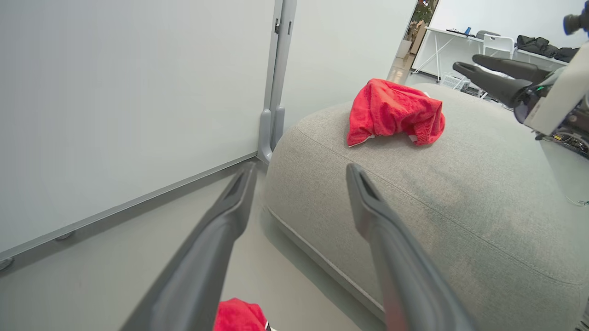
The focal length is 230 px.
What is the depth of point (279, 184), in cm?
49.8
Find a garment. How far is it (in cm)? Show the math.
Pixel: (393, 108)
Edges: (350, 113), (441, 111)
Size in the image = √((441 − 350)² + (113 − 111)²) = 91 px
Actual size ≈ 15.6 cm
Depth = focal length × actual size ÷ size in the image = 230 × 15.6 ÷ 91 = 39.4 cm
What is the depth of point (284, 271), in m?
0.546
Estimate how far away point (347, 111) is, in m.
0.526
